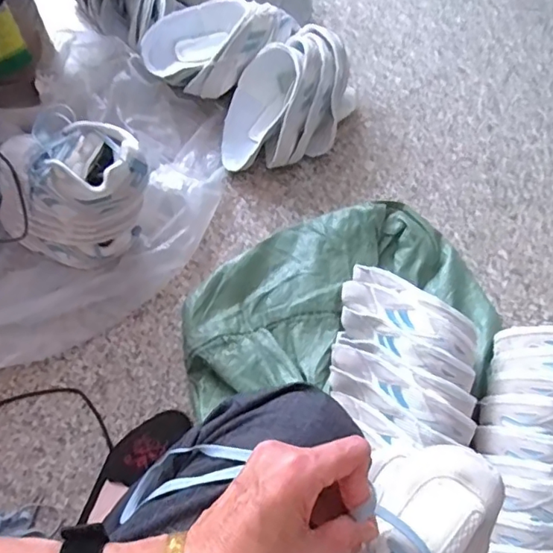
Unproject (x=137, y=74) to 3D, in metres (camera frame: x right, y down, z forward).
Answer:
(-0.268, -0.389, 1.018)

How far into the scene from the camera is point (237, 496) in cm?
29.5

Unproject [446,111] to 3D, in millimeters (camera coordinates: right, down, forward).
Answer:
(353, -343, 1097)

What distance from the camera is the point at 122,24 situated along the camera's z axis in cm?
112.3

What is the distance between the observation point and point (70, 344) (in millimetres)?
830

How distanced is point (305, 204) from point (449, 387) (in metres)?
0.439

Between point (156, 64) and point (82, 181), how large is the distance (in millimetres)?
435

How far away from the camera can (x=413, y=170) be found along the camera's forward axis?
3.355 ft

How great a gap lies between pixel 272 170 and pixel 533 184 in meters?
0.506

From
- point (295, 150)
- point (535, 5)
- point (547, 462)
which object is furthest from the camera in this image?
point (535, 5)

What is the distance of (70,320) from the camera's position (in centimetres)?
84.3

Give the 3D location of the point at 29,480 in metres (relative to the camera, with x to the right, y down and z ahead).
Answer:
(-0.346, 0.285, 0.739)

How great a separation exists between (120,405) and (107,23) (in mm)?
807

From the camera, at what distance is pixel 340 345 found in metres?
0.767

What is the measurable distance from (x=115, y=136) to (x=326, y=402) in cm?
51.9

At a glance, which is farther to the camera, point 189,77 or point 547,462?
point 189,77

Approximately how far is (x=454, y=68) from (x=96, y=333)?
0.925 m

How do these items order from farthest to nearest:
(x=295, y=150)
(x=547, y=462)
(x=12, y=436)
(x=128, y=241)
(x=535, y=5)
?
1. (x=535, y=5)
2. (x=295, y=150)
3. (x=128, y=241)
4. (x=12, y=436)
5. (x=547, y=462)

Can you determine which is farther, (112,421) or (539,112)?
(539,112)

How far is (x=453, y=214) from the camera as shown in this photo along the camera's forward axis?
0.985 m

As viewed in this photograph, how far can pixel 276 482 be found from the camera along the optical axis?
288mm

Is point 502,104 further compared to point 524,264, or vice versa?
point 502,104

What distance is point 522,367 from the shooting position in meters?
0.737
